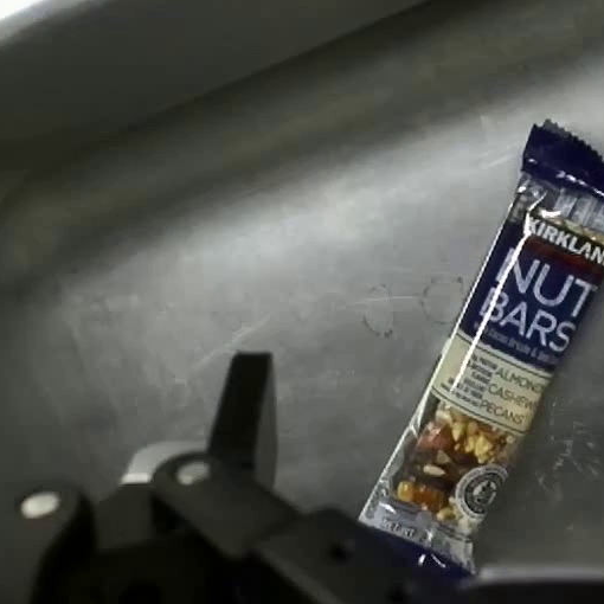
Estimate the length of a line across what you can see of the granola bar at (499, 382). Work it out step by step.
True size ~ 14.7 cm
Edge pixels: (426, 546), (600, 156)
Apparent size = sqrt((600 - 426)**2 + (546 - 156)**2) = 427 px
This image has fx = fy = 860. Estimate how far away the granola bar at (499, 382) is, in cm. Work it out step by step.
Depth = focal length * true size / apparent size = 860 * 14.7 / 427 = 29.6 cm
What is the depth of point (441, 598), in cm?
8.3
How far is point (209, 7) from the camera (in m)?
0.22
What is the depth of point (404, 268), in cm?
30.4
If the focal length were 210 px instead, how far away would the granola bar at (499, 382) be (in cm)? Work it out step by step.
Depth = focal length * true size / apparent size = 210 * 14.7 / 427 = 7.2 cm
